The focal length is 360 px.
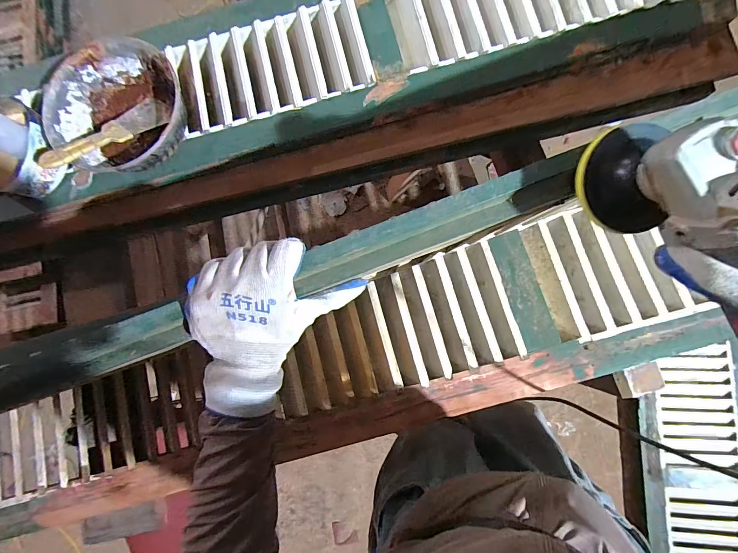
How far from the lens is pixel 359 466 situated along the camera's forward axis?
4.118ft

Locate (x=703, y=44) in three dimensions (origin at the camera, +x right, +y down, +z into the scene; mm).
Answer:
(545, -379, 587)

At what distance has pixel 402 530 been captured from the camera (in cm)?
42.5

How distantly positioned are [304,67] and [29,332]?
1464 millimetres

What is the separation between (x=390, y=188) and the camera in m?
1.386

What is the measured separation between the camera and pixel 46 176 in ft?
1.982

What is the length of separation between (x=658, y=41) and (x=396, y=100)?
1.434ft

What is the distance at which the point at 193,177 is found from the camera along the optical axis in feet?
2.109

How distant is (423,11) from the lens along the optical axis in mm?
607

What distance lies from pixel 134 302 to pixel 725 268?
0.889 meters

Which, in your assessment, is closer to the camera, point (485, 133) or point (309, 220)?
point (485, 133)

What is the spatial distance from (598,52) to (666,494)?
1284mm

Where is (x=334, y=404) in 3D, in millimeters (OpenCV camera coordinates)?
(-59, 219, 617)

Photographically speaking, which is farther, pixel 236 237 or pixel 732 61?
pixel 236 237

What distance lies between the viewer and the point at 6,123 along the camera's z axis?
0.570 meters

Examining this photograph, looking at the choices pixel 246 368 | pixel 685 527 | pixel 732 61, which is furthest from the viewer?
pixel 685 527

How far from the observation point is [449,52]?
593mm

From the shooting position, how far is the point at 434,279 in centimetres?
63.1

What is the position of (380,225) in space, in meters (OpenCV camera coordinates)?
(0.010, -0.044, 0.314)

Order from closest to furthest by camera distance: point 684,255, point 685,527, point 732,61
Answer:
point 684,255
point 732,61
point 685,527

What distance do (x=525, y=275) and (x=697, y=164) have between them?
0.398m

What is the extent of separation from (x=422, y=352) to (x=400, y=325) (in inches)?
2.30
